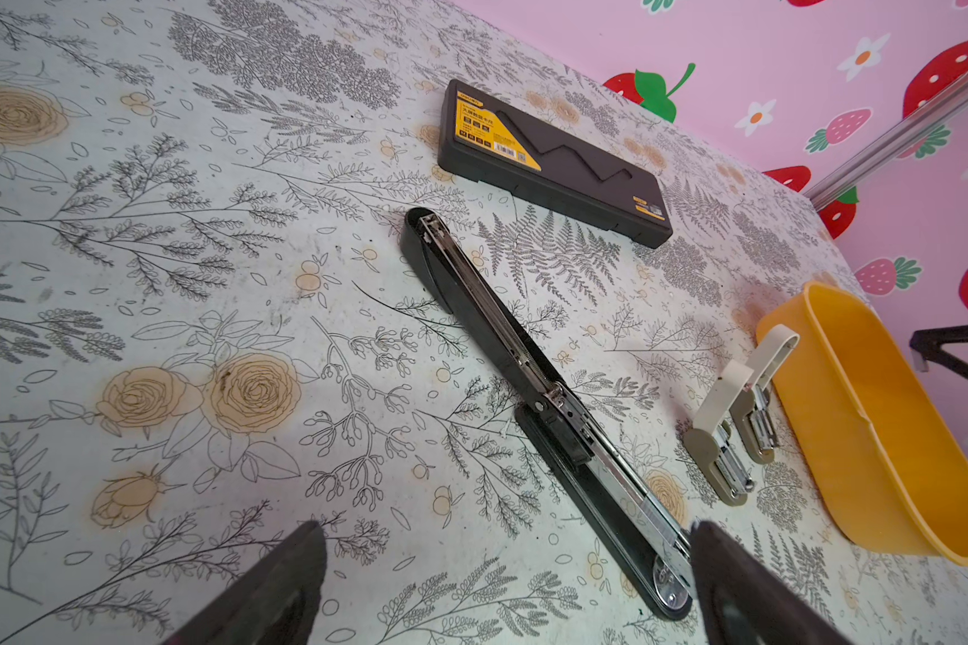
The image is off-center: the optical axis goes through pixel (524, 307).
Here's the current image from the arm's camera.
Give me the position of the stapler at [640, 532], taking the gripper's closed fingertip point as the reference, in centimetres along the camera axes (x right, y down, z forward).
(7.7, 6.3, 12.7)
The camera defines the axes x right, y down, z forward. What's the position of the yellow label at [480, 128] relative to it in centimetres?
(-2.7, -15.8, 32.0)
